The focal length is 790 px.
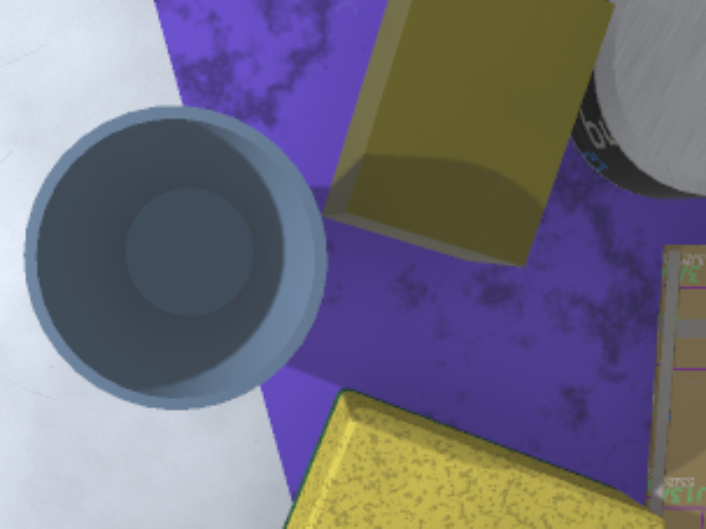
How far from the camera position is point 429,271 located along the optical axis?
29.3cm

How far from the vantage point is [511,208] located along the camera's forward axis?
24.1 centimetres

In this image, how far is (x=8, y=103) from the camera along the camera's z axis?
26.5 cm

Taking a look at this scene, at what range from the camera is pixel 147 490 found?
0.279 metres

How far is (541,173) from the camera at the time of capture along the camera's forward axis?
0.793 ft
